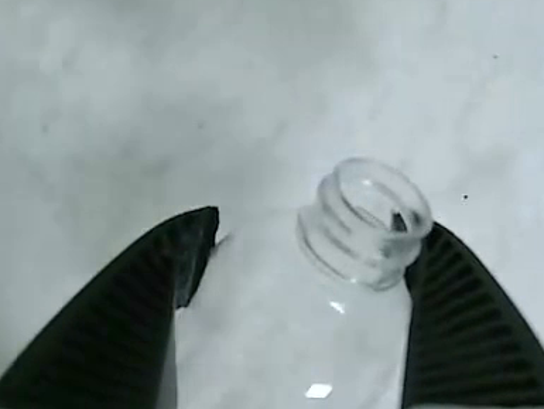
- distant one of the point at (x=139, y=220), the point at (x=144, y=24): The point at (x=139, y=220)
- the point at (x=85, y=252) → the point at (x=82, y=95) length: 4.7 cm
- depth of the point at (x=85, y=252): 18.2 cm
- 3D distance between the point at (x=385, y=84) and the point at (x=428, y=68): 1.1 cm
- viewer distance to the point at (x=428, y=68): 14.7 cm
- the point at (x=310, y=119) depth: 15.6 cm
